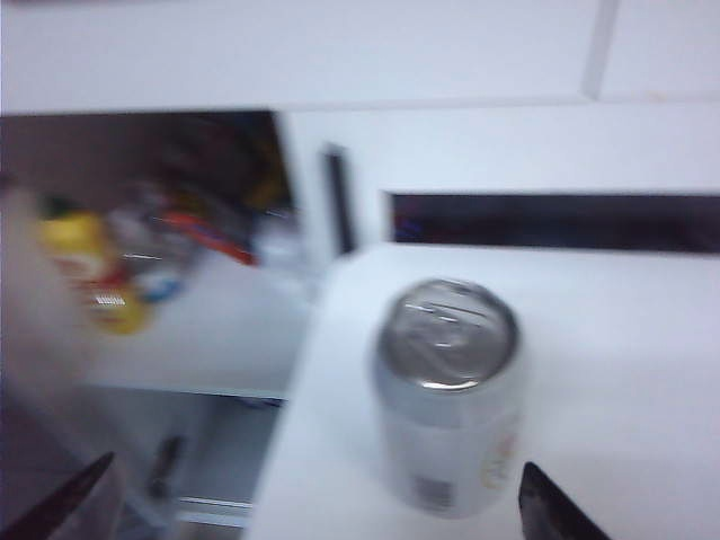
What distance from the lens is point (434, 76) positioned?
319 mm

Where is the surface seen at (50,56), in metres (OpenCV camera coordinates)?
(-0.212, -0.146, 0.354)

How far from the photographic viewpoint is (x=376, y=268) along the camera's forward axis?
39.1cm

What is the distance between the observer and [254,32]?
31.9 cm

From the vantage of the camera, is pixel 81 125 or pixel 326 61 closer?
pixel 326 61

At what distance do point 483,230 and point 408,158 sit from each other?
3.43 inches

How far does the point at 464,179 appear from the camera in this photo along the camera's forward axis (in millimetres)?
370

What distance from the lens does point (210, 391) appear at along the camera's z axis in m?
0.671

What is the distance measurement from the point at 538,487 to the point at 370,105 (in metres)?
0.289

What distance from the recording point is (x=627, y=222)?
1.232 ft

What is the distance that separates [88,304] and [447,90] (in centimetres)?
60.6

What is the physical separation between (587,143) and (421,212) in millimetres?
125

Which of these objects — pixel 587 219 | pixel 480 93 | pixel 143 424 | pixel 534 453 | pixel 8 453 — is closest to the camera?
pixel 534 453

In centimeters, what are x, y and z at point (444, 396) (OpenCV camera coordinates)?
(2.9, 4.3, 17.6)

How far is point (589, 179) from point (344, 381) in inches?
8.54

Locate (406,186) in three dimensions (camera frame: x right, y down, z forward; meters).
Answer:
(0.035, -0.062, 0.382)

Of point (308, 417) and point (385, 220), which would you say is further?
point (385, 220)

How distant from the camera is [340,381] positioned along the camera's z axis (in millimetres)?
319

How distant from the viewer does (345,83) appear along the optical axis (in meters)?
0.333

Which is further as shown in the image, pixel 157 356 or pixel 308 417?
pixel 157 356

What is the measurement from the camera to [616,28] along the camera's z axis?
0.926 feet

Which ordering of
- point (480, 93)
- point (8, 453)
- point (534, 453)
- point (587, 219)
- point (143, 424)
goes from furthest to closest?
point (143, 424)
point (8, 453)
point (587, 219)
point (480, 93)
point (534, 453)

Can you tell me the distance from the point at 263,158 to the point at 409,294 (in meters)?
0.850
